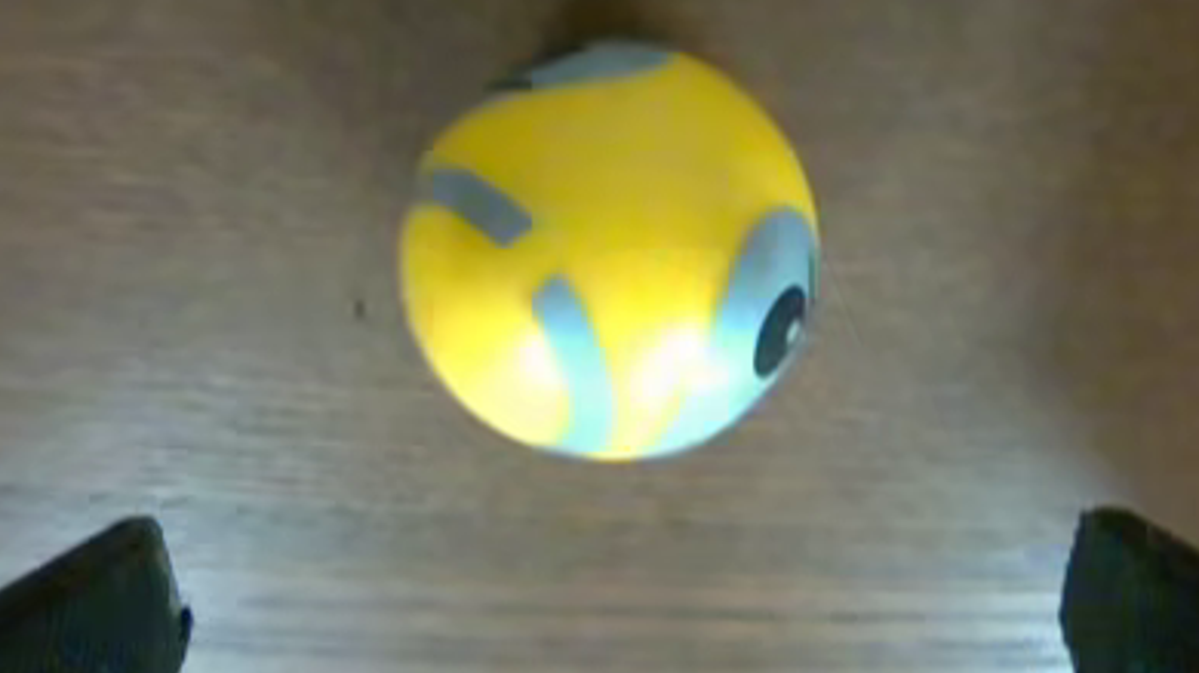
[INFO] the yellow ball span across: 0.05 m
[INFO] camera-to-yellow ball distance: 0.12 m
